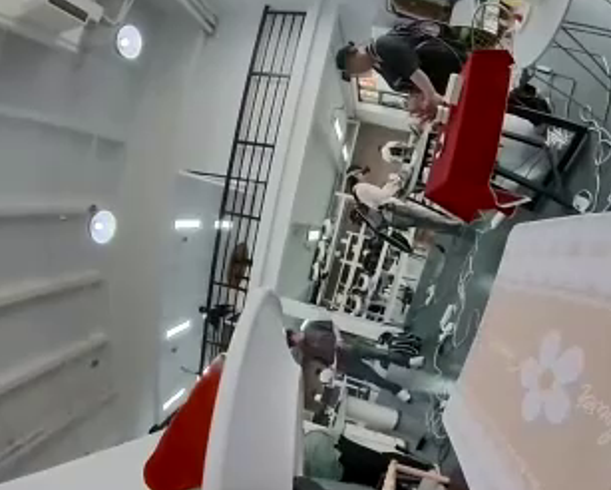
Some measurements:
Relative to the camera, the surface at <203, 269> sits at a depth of 323.7 inches.
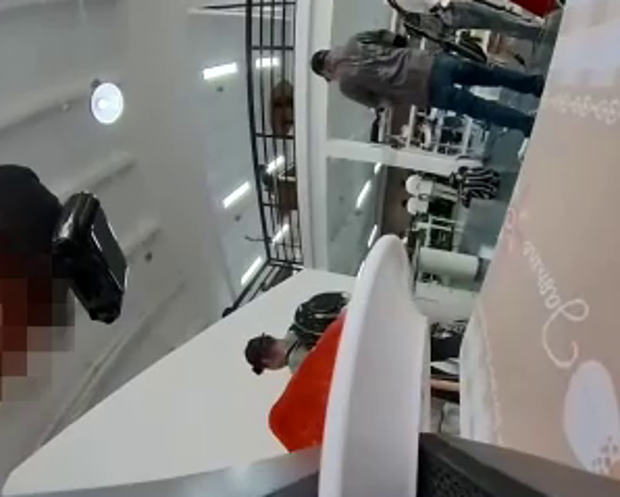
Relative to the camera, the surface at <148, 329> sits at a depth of 265.1 inches.
